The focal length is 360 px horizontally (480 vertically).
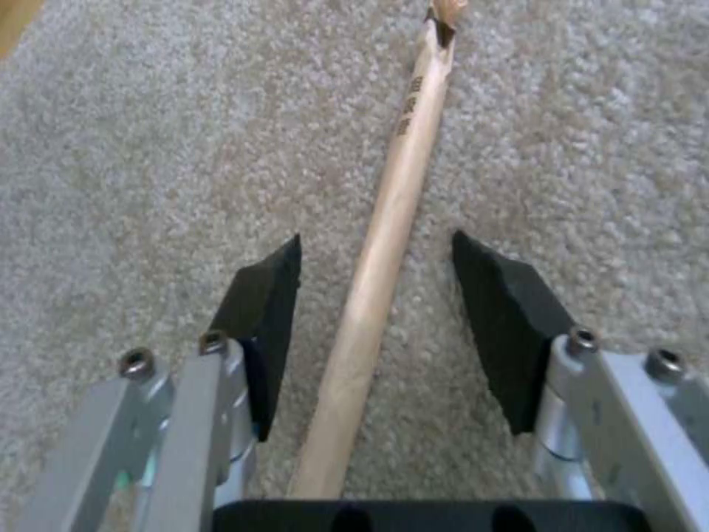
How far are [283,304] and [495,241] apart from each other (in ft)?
0.27

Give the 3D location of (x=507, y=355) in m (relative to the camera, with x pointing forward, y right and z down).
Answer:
(0.098, 0.041, 0.019)

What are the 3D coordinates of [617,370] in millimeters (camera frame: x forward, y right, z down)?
(70, 51, 16)

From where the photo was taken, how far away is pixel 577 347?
80mm

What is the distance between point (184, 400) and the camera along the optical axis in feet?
0.22

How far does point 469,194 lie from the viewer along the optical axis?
0.472 ft

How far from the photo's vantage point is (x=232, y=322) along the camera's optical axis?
0.299 feet

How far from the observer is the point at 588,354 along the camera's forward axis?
0.08 metres

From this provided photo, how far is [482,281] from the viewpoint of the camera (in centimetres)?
11.2

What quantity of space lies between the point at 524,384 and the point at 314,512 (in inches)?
2.39

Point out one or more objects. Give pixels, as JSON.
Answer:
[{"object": "stick", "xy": [391, 206]}]

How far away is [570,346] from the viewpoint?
81 mm

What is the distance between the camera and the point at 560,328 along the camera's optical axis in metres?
0.09

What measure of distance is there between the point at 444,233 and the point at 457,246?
1.0 cm
